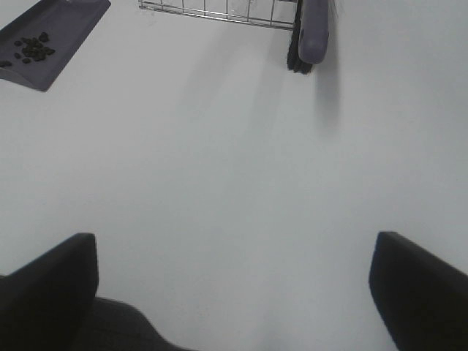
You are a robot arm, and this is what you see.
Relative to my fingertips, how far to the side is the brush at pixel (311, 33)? 8.1 centimeters to the right, more or less.
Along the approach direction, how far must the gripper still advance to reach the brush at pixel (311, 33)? Around 27.7 centimeters forward.
